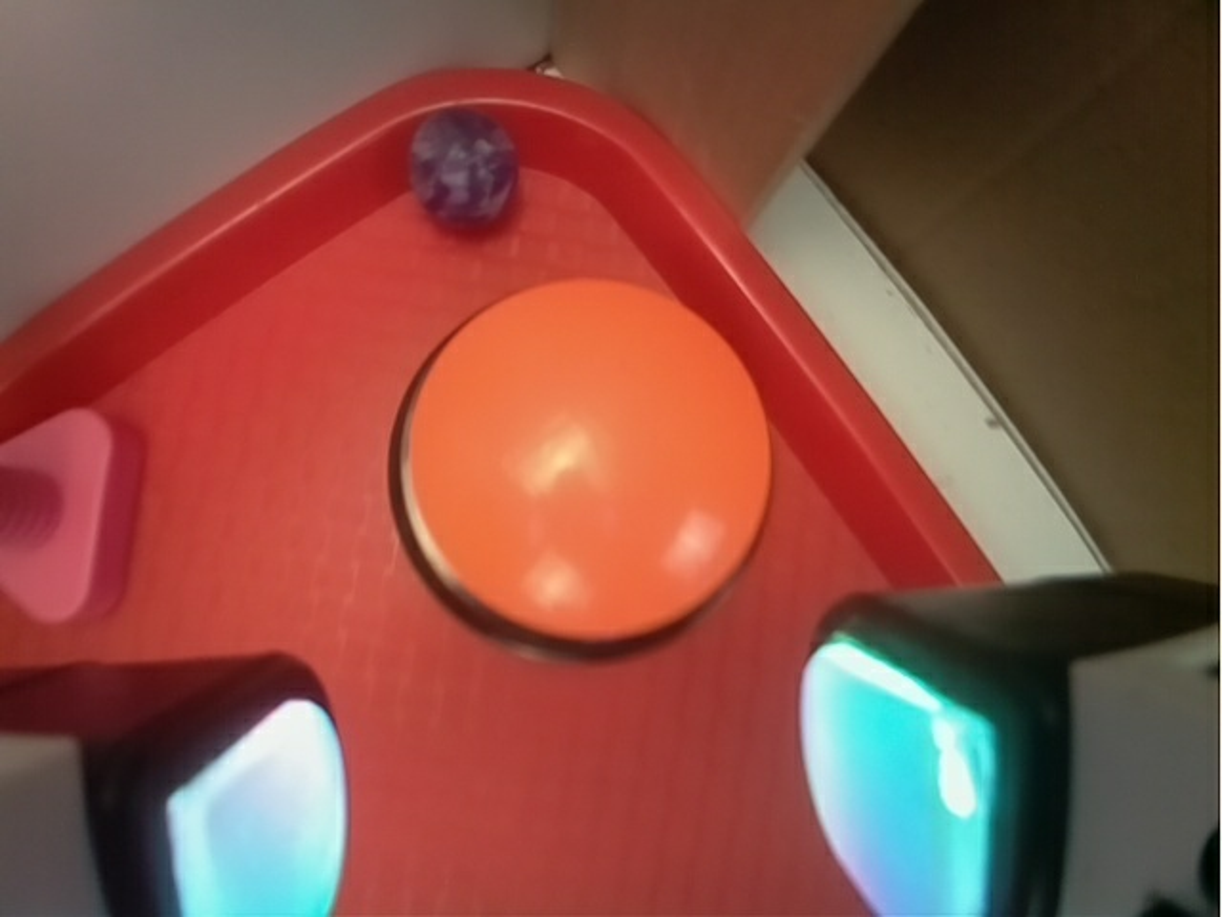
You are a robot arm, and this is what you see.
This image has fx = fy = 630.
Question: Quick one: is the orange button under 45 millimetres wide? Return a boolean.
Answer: False

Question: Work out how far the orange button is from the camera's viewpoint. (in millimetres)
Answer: Approximately 120 millimetres.

